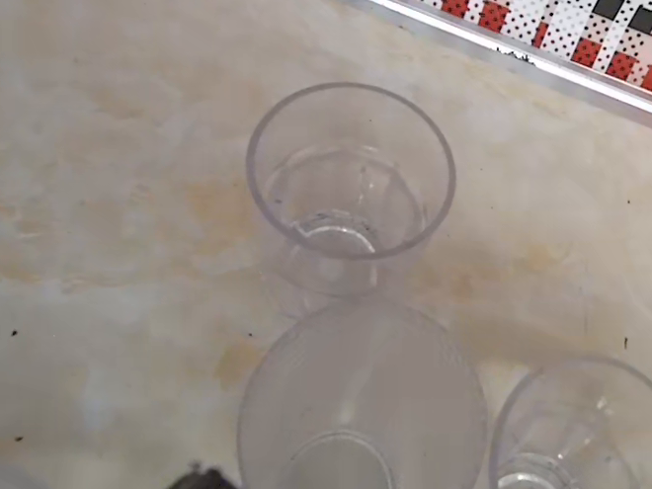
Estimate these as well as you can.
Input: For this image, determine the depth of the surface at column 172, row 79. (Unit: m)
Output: Maybe 0.414 metres.
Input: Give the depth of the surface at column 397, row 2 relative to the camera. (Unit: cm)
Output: I'd say 49.7 centimetres.
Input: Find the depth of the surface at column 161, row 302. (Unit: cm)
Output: Somewhere near 35.1 centimetres.
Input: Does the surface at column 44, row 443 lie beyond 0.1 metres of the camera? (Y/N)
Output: Y
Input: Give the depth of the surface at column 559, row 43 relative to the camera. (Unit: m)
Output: Roughly 0.491 metres.
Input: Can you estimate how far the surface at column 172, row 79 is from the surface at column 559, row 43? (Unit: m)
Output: 0.280 metres or so.
